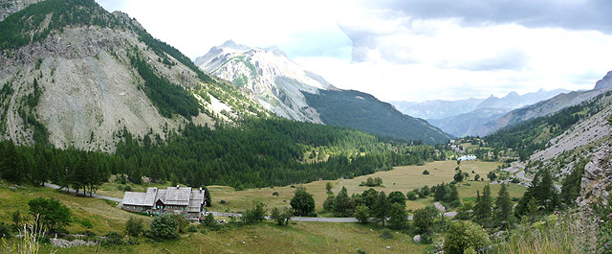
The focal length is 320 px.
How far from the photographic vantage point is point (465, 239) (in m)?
51.0

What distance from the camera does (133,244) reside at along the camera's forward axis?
50969mm

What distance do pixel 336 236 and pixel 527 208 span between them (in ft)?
137

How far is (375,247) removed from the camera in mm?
66250

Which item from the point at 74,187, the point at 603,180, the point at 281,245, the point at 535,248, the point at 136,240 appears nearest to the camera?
the point at 535,248

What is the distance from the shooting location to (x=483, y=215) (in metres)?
77.5

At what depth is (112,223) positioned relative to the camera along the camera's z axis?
58688mm

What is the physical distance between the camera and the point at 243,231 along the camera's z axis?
68312 mm

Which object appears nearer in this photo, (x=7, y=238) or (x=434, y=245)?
(x=7, y=238)

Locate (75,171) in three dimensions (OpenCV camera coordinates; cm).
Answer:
(-5405, 1030, 7450)

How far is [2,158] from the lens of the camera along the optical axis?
71062 mm

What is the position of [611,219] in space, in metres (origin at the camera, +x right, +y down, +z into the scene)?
(13.95, 4.19, 14.54)

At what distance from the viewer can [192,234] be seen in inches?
2425

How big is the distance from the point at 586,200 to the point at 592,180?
7430mm

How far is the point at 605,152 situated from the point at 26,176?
374 feet

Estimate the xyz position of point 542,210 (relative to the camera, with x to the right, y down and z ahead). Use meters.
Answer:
(51.67, 18.16, 69.50)

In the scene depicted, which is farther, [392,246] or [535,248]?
[392,246]

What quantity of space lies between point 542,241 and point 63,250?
52.9m

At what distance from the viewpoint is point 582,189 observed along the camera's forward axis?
4784 centimetres

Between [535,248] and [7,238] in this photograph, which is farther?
[7,238]

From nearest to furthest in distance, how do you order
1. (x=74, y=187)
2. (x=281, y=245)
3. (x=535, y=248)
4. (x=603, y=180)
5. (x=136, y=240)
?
(x=535, y=248)
(x=603, y=180)
(x=136, y=240)
(x=281, y=245)
(x=74, y=187)

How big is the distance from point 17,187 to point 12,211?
2378cm

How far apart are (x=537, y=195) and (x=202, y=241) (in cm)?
7157
